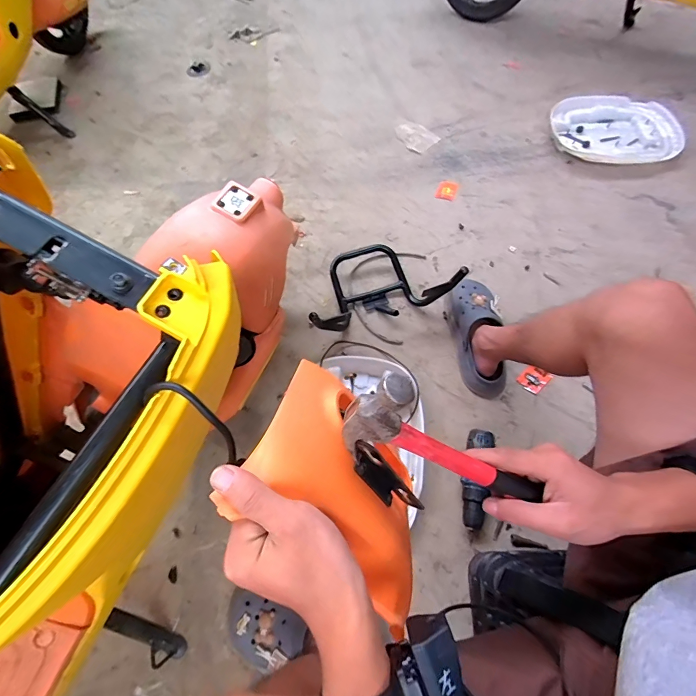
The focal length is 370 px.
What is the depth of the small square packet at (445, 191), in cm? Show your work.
Opposite edges: (436, 188), (457, 193)
True span ≈ 6.2 cm
Span in the image = √((457 - 436)² + (193 - 188)²) = 22 px
Distance = focal length × true span / span in the image = 370 × 6.2 / 22 = 104.3 cm
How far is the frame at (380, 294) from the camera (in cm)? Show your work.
Opposite edges: (308, 316), (469, 270)
True span ≈ 38.2 cm
Span in the image = √((469 - 308)² + (316 - 270)²) = 167 px
Distance = focal length × true span / span in the image = 370 × 38.2 / 167 = 84.6 cm
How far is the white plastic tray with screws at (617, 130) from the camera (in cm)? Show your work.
Opposite edges: (551, 131), (684, 132)
True span ≈ 40.5 cm
Span in the image = √((684 - 551)² + (132 - 131)²) = 133 px
Distance = focal length × true span / span in the image = 370 × 40.5 / 133 = 112.7 cm
